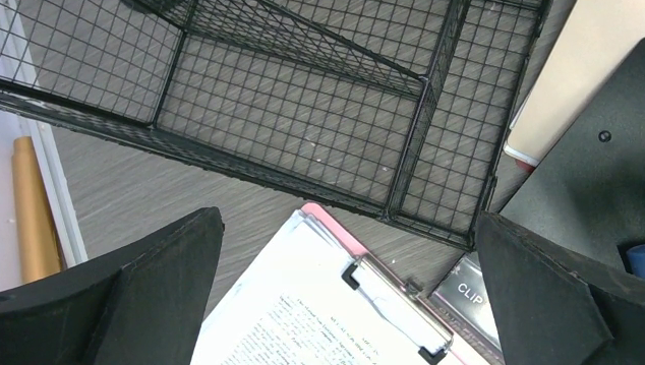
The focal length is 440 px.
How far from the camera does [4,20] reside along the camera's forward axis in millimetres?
487

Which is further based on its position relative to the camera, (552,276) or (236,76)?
(236,76)

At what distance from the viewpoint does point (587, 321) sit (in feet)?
0.252

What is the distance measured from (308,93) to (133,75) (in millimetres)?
177

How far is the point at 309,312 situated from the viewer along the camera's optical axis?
358 mm

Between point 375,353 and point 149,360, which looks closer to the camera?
point 149,360

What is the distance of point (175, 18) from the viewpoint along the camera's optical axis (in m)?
0.419

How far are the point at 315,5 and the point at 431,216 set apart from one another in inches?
8.12

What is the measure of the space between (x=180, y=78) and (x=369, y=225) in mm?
223

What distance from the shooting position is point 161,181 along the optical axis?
414 millimetres

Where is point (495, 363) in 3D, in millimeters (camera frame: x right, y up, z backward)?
(127, -132, -315)

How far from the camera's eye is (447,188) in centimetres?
33.4

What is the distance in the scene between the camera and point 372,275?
1.120ft

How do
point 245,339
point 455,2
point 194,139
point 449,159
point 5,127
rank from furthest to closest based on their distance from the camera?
1. point 5,127
2. point 194,139
3. point 245,339
4. point 449,159
5. point 455,2

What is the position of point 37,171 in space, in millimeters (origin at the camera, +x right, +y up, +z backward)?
(-300, 12, -483)

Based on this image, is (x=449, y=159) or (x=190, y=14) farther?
(x=190, y=14)

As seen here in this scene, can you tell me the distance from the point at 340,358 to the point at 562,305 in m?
0.287

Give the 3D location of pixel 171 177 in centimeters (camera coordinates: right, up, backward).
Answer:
(-13.7, 0.5, -41.1)

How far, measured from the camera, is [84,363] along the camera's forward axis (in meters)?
0.079

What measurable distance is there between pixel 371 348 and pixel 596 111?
239 mm

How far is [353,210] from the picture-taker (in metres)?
0.290

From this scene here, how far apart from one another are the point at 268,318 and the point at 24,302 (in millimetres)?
308

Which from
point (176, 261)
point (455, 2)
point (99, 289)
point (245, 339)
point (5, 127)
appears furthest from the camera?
point (5, 127)
